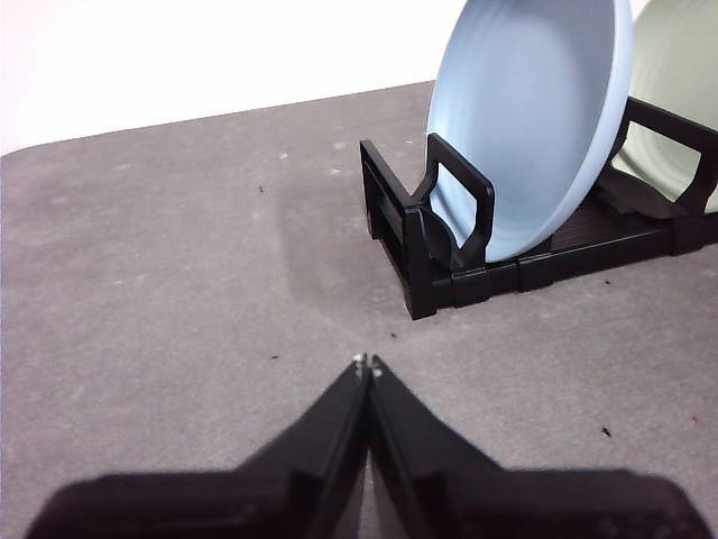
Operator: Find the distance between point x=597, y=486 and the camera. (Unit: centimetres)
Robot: About 5cm
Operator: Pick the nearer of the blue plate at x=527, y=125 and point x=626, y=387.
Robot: Point x=626, y=387
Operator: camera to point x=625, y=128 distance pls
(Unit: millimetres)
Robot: About 403mm
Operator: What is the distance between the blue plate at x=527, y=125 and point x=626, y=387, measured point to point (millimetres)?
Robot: About 168mm
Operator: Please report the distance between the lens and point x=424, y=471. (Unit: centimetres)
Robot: About 8cm
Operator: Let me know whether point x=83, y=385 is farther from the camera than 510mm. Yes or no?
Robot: No
